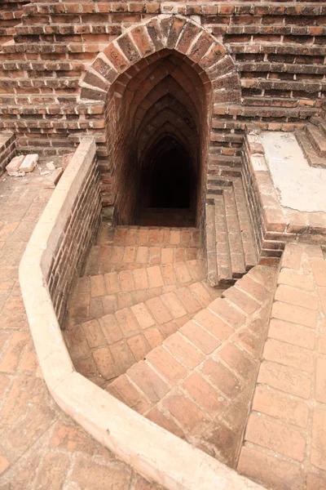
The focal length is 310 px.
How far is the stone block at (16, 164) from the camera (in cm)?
434.8
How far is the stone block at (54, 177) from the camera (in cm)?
420.7
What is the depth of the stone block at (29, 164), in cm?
436.7
